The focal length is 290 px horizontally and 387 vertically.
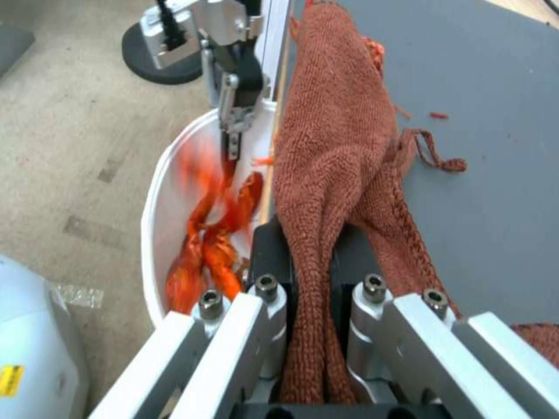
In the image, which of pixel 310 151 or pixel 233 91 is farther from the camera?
pixel 233 91

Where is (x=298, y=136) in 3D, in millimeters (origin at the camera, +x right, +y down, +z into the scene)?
(8, -25, 122)

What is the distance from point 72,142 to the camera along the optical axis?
1.08m

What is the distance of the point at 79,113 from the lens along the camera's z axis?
1154 mm

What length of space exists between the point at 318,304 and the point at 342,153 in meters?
0.05

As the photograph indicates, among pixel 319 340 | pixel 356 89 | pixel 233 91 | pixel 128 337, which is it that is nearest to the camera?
pixel 319 340

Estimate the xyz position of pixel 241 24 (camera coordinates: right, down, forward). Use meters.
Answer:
(-0.034, -0.120, 0.238)

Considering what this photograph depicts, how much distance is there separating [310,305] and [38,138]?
4.502 ft

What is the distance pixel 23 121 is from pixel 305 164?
4.720 feet

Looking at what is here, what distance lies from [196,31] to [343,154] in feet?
0.57

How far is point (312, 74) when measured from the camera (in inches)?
5.12

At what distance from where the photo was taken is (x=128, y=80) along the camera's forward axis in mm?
1286

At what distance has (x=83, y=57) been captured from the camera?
52.01 inches

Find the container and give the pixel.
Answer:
(152,198)

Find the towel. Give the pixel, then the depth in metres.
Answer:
(332,145), 0.122 metres

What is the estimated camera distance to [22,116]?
110.9 cm

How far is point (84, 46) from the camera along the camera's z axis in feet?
4.45

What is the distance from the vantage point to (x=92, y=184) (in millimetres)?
1010

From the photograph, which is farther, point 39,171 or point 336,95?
point 39,171
